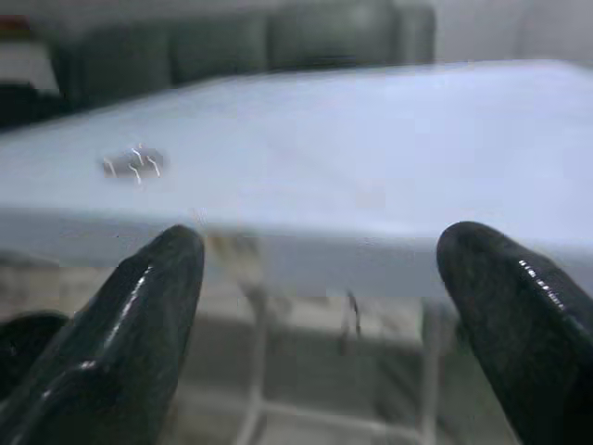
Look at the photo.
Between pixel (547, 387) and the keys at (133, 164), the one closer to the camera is pixel (547, 387).
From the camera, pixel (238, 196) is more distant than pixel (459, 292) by 14 centimetres.
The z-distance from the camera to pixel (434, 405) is 68 centimetres.
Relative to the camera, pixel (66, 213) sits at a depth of 24 centimetres.
